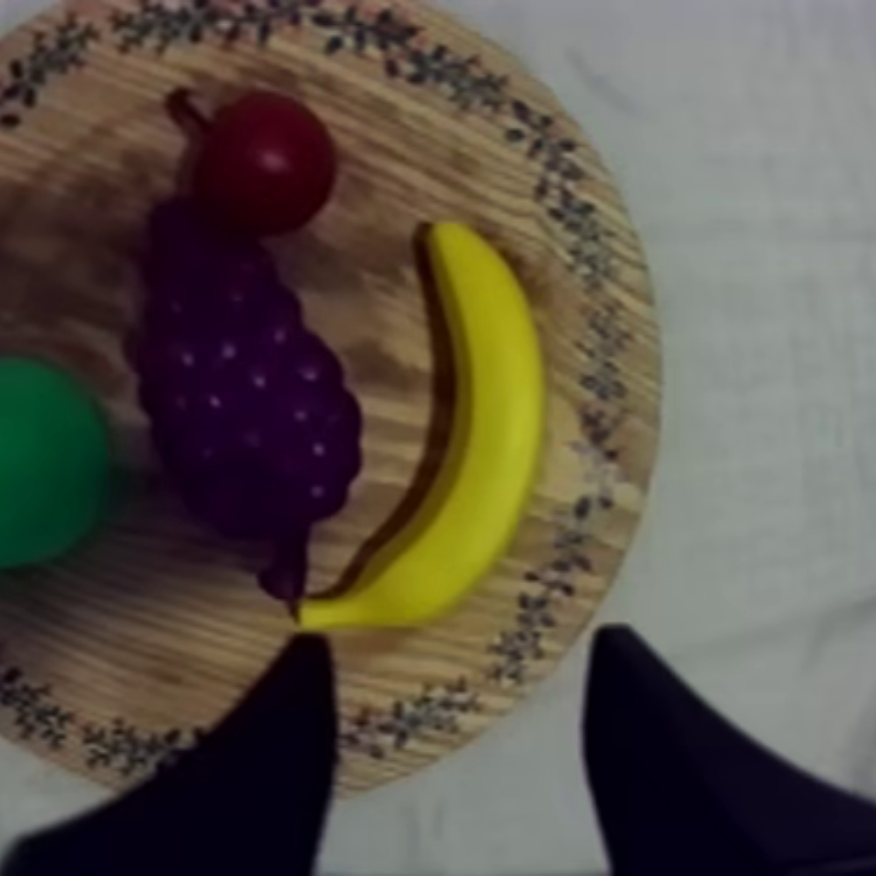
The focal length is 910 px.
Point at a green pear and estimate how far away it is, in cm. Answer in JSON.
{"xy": [12, 464], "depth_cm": 25.4}
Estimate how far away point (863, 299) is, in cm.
39.4
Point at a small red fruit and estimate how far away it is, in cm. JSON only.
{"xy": [269, 159], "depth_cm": 27.6}
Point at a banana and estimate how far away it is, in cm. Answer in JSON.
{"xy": [464, 446], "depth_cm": 31.9}
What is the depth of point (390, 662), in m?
0.344
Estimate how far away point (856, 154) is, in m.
0.387
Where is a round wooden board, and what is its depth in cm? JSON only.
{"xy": [126, 583], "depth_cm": 32.3}
